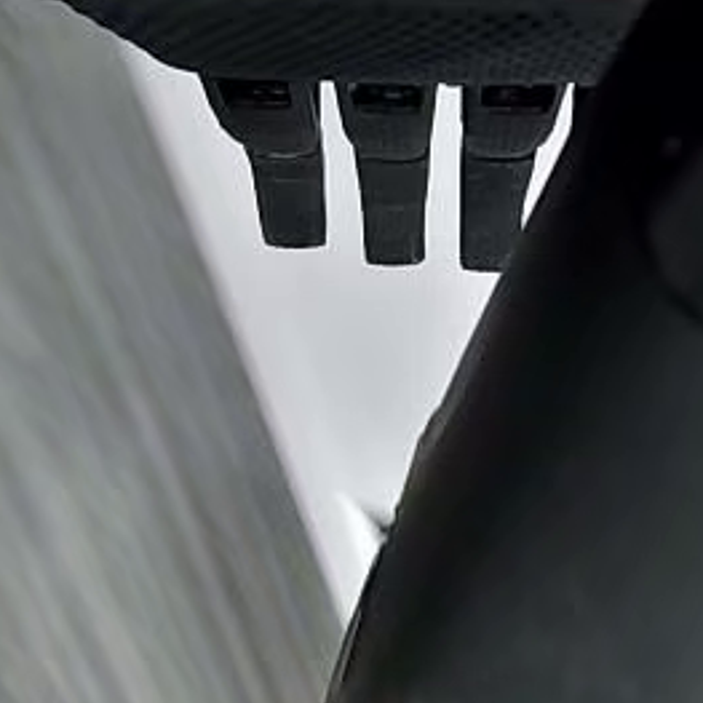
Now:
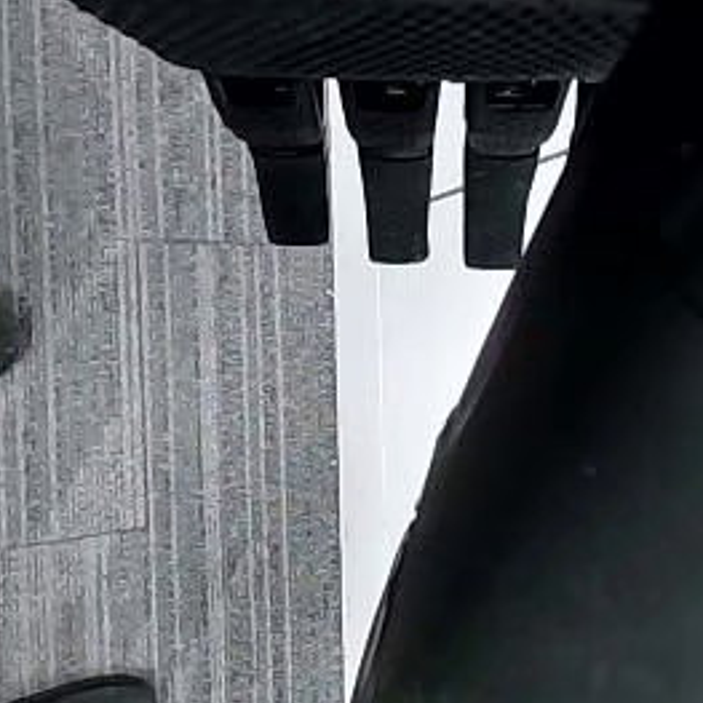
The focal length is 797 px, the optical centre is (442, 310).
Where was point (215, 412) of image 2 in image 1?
[66, 225]
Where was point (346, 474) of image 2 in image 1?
[218, 252]
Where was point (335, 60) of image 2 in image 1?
on the gripper
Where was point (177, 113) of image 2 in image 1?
out of view
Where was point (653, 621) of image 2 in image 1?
on the gripper
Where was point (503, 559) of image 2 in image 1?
on the gripper
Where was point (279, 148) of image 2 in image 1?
on the gripper
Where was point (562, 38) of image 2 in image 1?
on the gripper
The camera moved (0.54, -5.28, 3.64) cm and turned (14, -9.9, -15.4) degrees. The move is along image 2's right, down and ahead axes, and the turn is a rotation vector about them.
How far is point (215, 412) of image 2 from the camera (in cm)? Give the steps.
In image 1: (66, 225)
Lens distortion: small
Corrected for the turn = (66, 225) rotated by (-14, 9.9, 15.4) degrees = (233, 345)
Disparity in y = 345 - 412 = -67 px
Pixels from centre = 345 - 310 = 35 px
Depth = (focal length * move down - pixels from centre * move ahead) / disparity = (797 * (-5.28) - 35 * 3.64) / (-67) = (-4208.16 - 127.4) / (-67) = -4335.56 / (-67) = 64.7 cm
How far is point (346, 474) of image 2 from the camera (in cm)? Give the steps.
In image 1: (218, 252)
Lens distortion: small
Corrected for the turn = (218, 252) rotated by (-14, 9.9, 15.4) degrees = (356, 407)
Disparity in y = 407 - 474 = -67 px
Pixels from centre = 407 - 310 = 97 px
Depth = (focal length * move down - pixels from centre * move ahead) / disparity = (797 * (-5.28) - 97 * 3.64) / (-67) = (-4208.16 - 353.08) / (-67) = -4561.24 / (-67) = 68.1 cm
